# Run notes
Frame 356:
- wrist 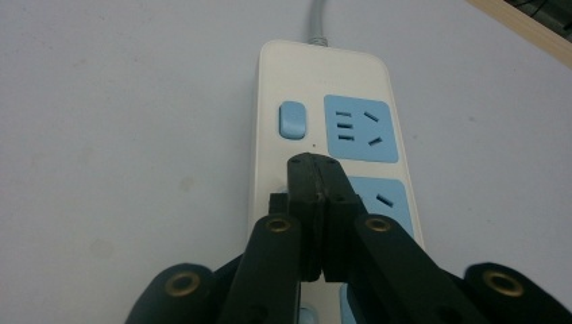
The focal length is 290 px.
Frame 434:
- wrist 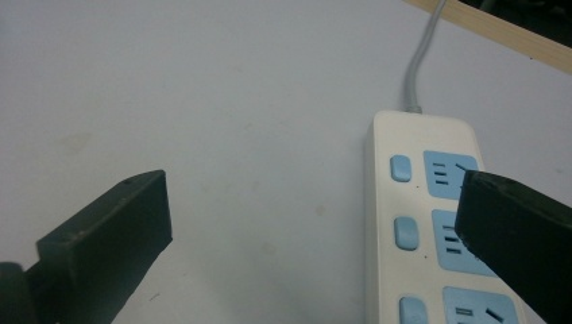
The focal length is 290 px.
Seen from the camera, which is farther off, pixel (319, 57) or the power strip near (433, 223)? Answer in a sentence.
In terms of distance to the camera, between pixel (319, 57) and the power strip near (433, 223) the larger belongs to pixel (319, 57).
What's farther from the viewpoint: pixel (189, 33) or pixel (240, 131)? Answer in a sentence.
Between pixel (189, 33) and pixel (240, 131), the more distant from the lens is pixel (189, 33).
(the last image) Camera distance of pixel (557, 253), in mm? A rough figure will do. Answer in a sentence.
From where the picture was taken, pixel (557, 253) is about 64 mm away.
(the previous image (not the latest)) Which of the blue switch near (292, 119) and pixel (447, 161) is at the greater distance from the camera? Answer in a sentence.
Of the blue switch near (292, 119) and pixel (447, 161), the one sitting further away is pixel (447, 161).
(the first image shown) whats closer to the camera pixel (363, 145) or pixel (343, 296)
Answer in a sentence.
For pixel (363, 145) versus pixel (343, 296), closer to the camera is pixel (343, 296).
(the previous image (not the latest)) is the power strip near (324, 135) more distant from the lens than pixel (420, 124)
No.
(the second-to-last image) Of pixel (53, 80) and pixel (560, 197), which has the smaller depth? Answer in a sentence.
Pixel (53, 80) and pixel (560, 197) differ in depth, and the closer of them is pixel (53, 80).
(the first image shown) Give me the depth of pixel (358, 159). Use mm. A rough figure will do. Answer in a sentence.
The camera sees pixel (358, 159) at a depth of 129 mm.
